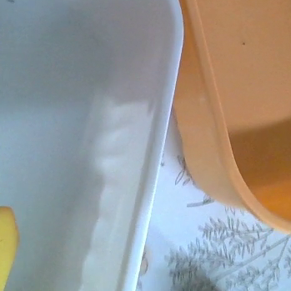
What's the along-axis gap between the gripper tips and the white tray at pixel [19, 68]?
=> 3.9 in
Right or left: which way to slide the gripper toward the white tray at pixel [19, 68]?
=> left
